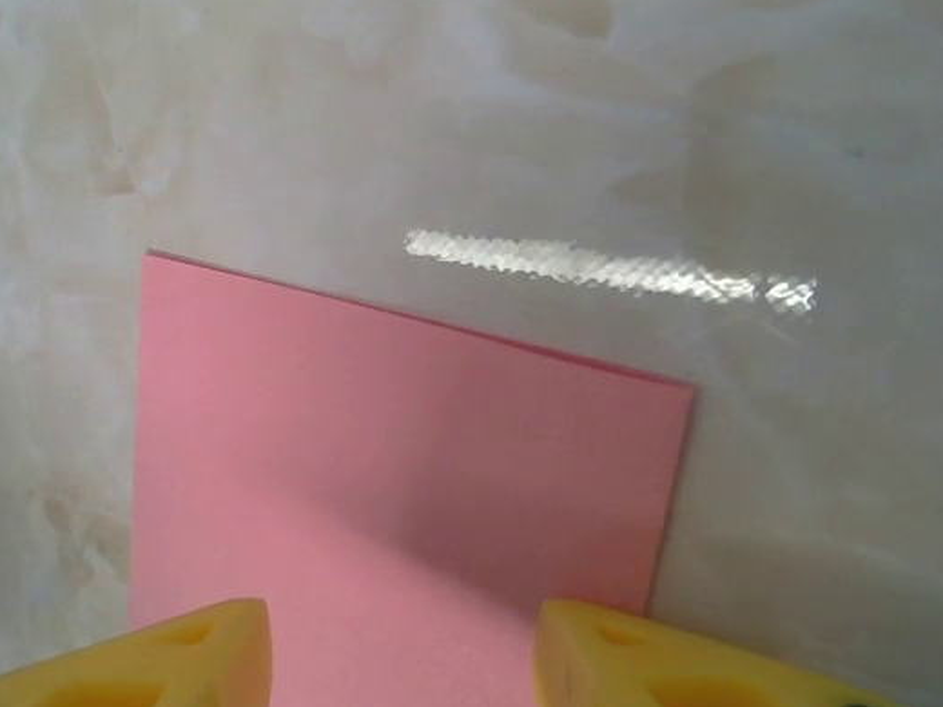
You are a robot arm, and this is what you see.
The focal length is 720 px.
fingertip line-up move for the pink paper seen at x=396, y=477 = 0.2 cm to the left and 1.2 cm up.
forward end effector travel left to the pink paper = 1.7 cm.
